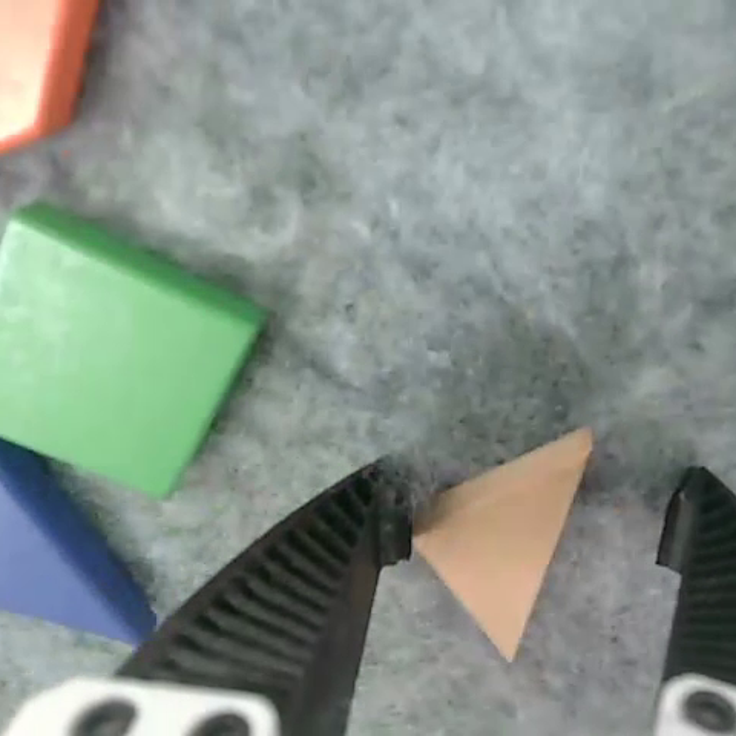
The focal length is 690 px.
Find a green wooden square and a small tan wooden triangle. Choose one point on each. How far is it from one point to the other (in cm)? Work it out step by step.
Green wooden square: pixel (106, 353), depth: about 10.3 cm
Small tan wooden triangle: pixel (505, 542), depth: about 11.9 cm
Difference in the image plane: about 6.8 cm
Depth difference = 11.9 - 10.3 = 1.6 cm
Total distance = sqrt(difference in the image plane^2 + depth difference^2) = sqrt(6.8^2 + 1.6^2) = 7.0 cm
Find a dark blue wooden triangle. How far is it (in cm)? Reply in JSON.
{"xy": [28, 561], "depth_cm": 12.1}
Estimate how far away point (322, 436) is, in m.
0.120
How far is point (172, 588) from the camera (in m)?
0.134
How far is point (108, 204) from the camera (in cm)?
10.4
